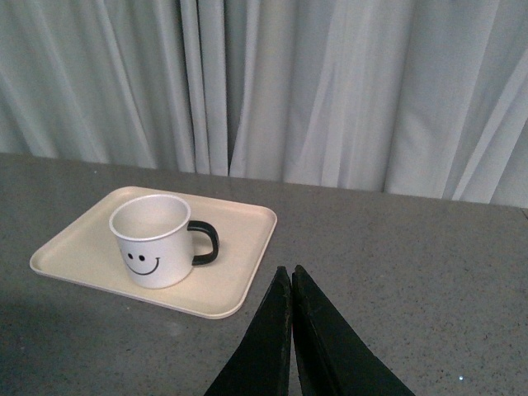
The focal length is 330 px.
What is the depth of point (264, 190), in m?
0.614
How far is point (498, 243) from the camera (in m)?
0.477
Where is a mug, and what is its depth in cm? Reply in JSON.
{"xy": [151, 226], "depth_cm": 44.4}
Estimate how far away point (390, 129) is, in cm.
54.4
